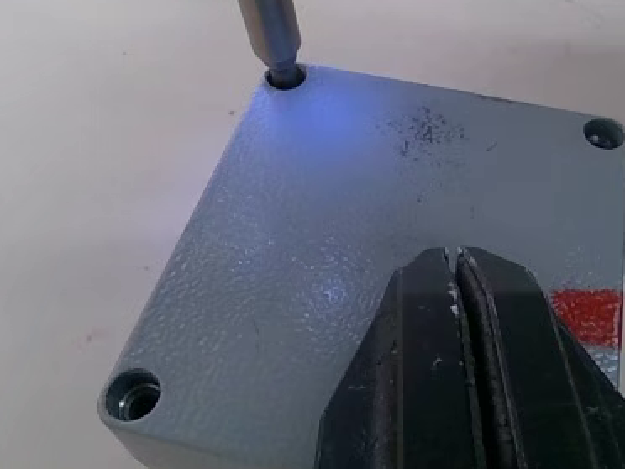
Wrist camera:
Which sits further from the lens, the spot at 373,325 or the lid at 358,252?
the lid at 358,252
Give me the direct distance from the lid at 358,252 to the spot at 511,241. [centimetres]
2.5 cm
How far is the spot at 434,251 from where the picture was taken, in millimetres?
99 mm
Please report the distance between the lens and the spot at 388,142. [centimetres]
12.4 cm
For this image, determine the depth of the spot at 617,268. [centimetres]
10.1 cm
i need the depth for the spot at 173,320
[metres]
0.107 m
